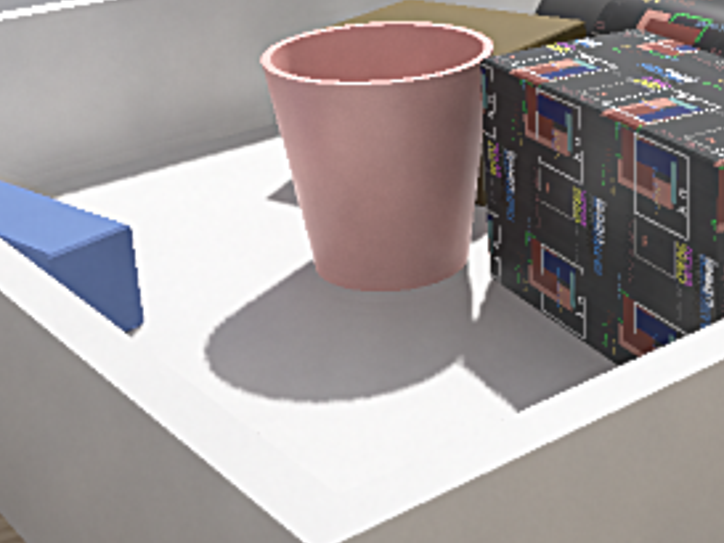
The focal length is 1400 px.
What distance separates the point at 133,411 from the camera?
27.6 centimetres

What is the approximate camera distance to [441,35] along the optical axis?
1.639ft

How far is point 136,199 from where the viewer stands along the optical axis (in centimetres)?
57.9

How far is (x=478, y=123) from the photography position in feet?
1.537

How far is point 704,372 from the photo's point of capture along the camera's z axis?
26.8 cm

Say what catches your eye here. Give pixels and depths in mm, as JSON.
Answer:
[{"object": "box", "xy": [672, 186], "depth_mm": 369}, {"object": "cup", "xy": [383, 147], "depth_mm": 450}]

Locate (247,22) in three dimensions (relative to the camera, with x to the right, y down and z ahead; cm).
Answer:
(-5.1, -11.3, 63.4)

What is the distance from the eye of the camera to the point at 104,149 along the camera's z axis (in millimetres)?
615

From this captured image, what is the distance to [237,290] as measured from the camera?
19.35 inches

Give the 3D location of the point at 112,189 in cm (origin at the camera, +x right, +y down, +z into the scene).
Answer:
(-10.2, -3.5, 59.3)

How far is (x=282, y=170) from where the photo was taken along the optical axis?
599 millimetres

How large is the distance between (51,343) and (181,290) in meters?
0.189
